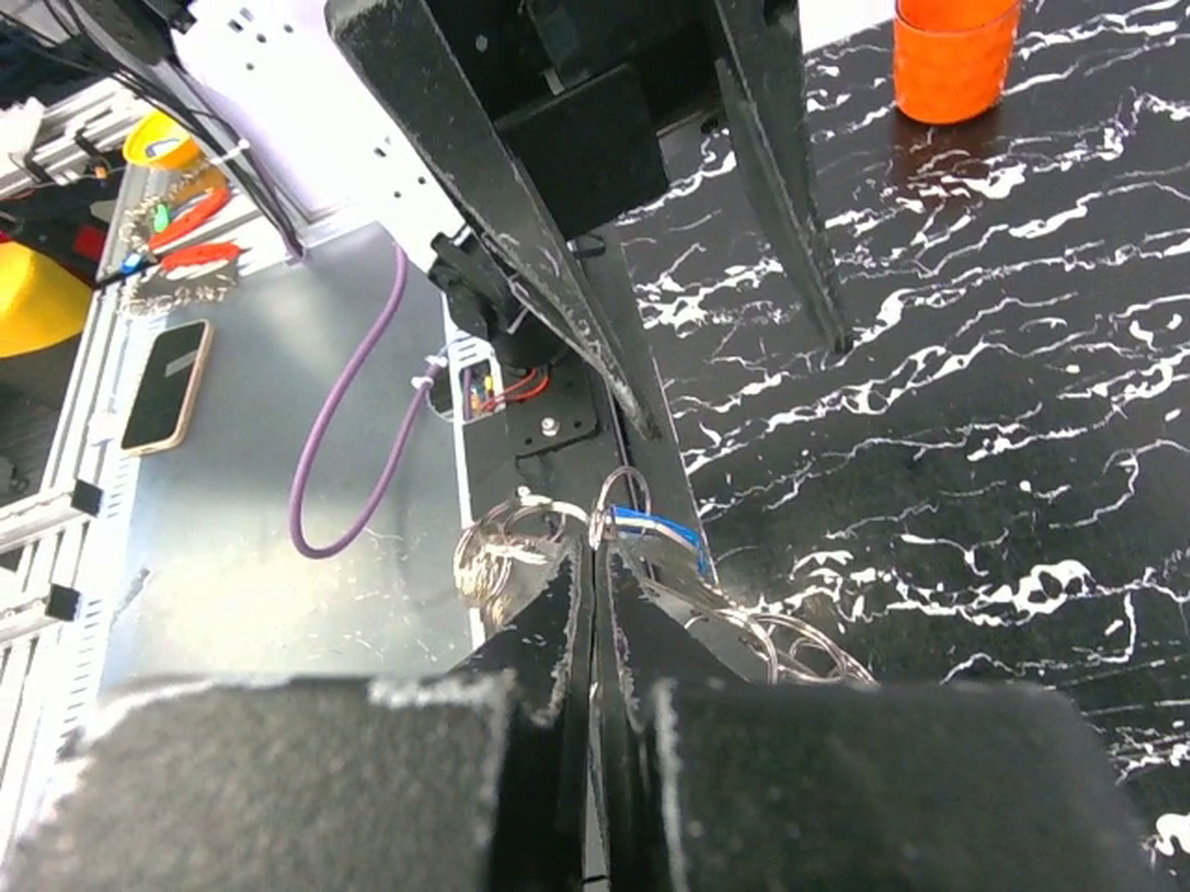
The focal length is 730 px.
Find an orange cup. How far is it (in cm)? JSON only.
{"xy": [952, 54], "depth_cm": 53.2}
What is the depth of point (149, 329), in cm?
79.9
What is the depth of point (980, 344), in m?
0.489
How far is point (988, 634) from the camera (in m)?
0.405
